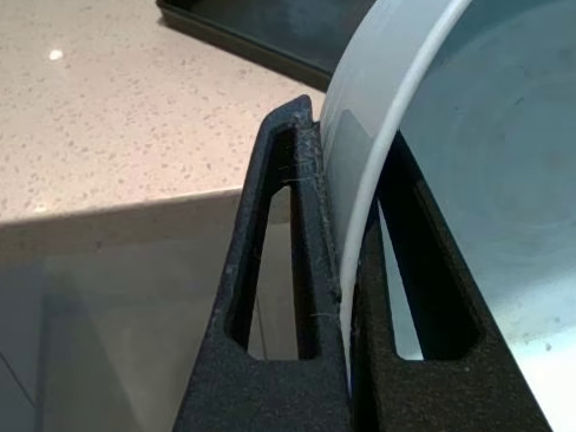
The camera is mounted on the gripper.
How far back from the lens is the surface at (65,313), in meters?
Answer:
approx. 1.313 meters
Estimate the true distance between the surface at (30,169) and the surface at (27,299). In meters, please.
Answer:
approx. 0.752 meters
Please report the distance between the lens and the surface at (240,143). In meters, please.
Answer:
approx. 0.458 meters
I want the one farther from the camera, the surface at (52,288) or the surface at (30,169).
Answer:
the surface at (52,288)
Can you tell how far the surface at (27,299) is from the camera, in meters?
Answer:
approx. 1.147 meters
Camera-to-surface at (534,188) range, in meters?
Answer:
approx. 0.220 meters
